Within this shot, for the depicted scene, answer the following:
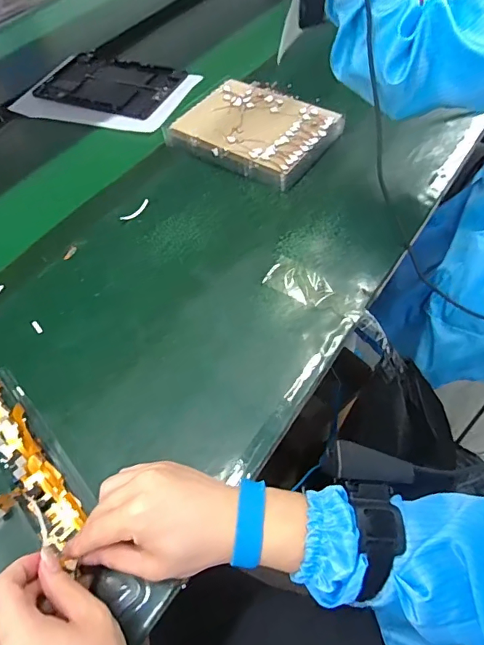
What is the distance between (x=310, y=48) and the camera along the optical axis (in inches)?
30.30

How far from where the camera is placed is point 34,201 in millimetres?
647

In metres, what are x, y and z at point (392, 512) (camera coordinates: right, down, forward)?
(0.113, 0.143, 0.341)

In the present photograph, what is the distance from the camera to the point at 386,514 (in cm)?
33.9

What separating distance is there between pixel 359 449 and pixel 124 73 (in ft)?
2.61

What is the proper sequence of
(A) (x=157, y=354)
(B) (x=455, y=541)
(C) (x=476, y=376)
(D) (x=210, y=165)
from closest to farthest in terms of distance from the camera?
(B) (x=455, y=541) < (A) (x=157, y=354) < (D) (x=210, y=165) < (C) (x=476, y=376)

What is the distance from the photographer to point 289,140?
628 mm

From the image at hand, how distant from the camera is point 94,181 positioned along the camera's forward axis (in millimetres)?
658

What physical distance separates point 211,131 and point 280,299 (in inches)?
11.86

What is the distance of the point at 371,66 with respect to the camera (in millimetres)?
500

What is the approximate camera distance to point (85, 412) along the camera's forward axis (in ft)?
1.43

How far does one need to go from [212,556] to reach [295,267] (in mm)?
318

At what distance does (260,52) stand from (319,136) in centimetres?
35.2

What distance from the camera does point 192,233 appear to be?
1.875ft

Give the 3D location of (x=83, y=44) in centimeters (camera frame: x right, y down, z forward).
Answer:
(-47.6, -83.5, 136.6)

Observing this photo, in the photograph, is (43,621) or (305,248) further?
(305,248)

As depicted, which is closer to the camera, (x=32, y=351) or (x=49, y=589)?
(x=49, y=589)

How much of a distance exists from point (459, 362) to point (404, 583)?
20.84 inches

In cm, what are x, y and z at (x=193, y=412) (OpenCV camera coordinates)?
(-4.7, 8.8, 44.3)

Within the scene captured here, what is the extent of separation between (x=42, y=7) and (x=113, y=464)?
1.41m

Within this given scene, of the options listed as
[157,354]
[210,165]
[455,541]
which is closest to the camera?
[455,541]

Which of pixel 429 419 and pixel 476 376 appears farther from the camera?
pixel 476 376

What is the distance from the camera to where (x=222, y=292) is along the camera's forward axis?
51.2cm
